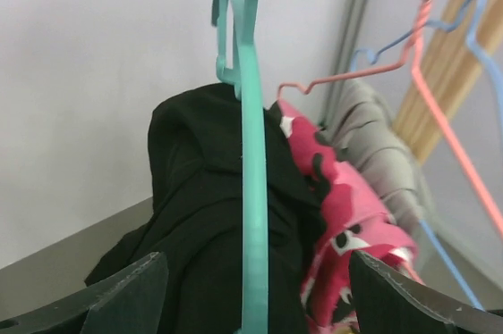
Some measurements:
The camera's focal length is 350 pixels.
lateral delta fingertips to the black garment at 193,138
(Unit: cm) left 4.5 centimetres
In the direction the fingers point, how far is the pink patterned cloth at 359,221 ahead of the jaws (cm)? roughly 9.4 centimetres
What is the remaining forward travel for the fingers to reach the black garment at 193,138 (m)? roughly 0.118 metres
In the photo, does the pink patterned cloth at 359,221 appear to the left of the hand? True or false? false
